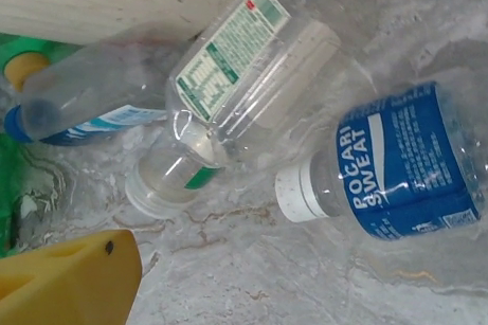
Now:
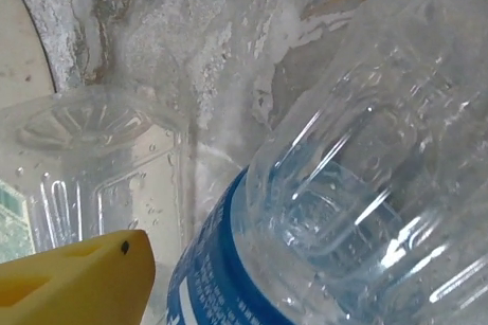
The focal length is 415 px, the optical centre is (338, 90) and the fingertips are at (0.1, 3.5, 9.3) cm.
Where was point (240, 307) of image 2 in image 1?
[432, 137]
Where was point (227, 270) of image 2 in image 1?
[436, 114]
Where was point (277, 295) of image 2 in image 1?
[455, 139]
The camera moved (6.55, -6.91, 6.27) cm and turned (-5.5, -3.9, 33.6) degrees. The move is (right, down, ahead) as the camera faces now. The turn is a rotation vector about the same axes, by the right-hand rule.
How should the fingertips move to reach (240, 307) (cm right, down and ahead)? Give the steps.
In image 1: (432, 137)
Lens distortion: small
With the camera's turn undone = (432, 137) rotated by (5.5, 3.9, -33.6) degrees = (460, 31)
Parallax in y = 31 − 307 = -276 px
Pixels from centre = 31 − 90 = -59 px
Depth = (focal length × move down − pixels from centre × move ahead) ÷ parallax = (415 × (-6.91) − (-59) × 6.27) ÷ (-276) = (-2867.65 − (-369.93)) ÷ (-276) = -2497.72 ÷ (-276) = 9.0 cm
Right of the camera = (x − centre x) × depth ÷ focal length = (240 − 338) × 9.0 ÷ 415 = -2.1 cm
Down from the camera = (y − centre y) × depth ÷ focal length = (307 − 90) × 9.0 ÷ 415 = 4.7 cm
Offset = (right, down, depth) − fingertips = (-2.1, 4.7, 9.0) − (0.1, 3.5, 9.3) = (-2.2, 1.2, -0.3) cm
Is that point where the fingertips would close? maybe
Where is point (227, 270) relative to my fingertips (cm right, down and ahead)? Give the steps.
In image 1: (436, 114)
Lens distortion: small
With the camera's turn undone = (436, 114) rotated by (5.5, 3.9, -33.6) degrees = (451, 9)
Parallax in y = 9 − 270 = -261 px
Pixels from centre = 9 − 90 = -81 px
Depth = (focal length × move down − pixels from centre × move ahead) ÷ parallax = (415 × (-6.91) − (-81) × 6.27) ÷ (-261) = (-2867.65 − (-507.87)) ÷ (-261) = -2359.78 ÷ (-261) = 9.0 cm
Right of the camera = (x − centre x) × depth ÷ focal length = (227 − 338) × 9.0 ÷ 415 = -2.4 cm
Down from the camera = (y − centre y) × depth ÷ focal length = (270 − 90) × 9.0 ÷ 415 = 3.9 cm
Offset = (right, down, depth) − fingertips = (-2.4, 3.9, 9.0) − (0.1, 3.5, 9.3) = (-2.5, 0.4, -0.3) cm
Is that point where the fingertips would close? maybe
